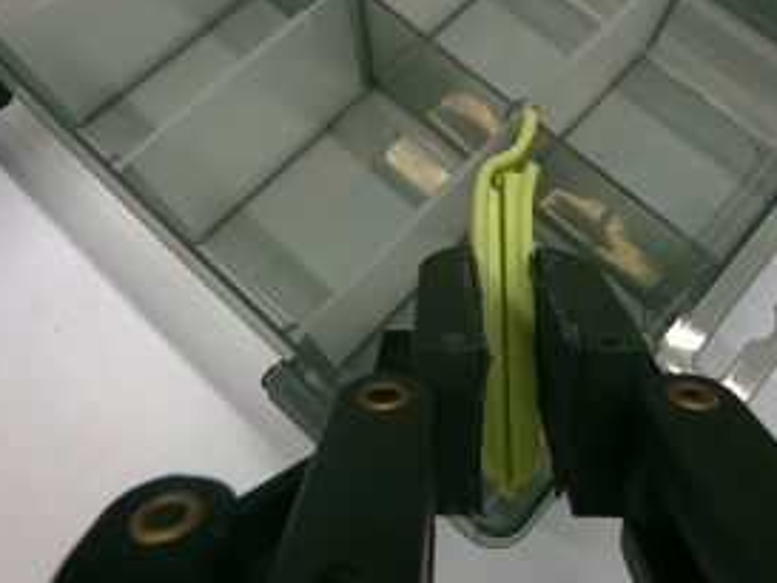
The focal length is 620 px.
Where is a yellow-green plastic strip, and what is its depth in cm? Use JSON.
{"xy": [510, 322], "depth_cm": 9.1}
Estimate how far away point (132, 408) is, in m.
0.142
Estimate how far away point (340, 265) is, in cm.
15.4
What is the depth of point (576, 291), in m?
0.085
